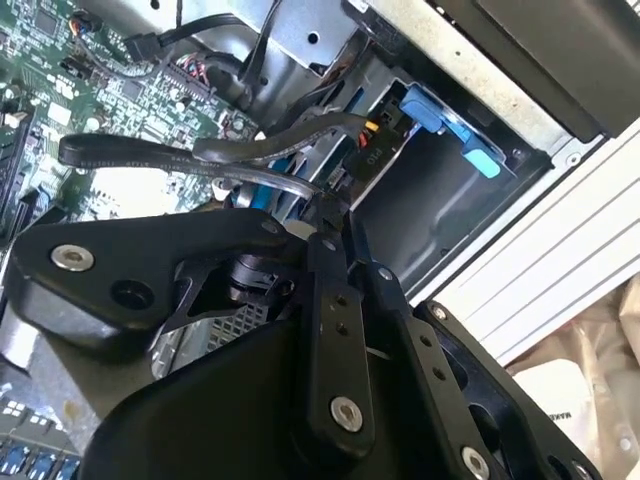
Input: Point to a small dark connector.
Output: (332, 207)
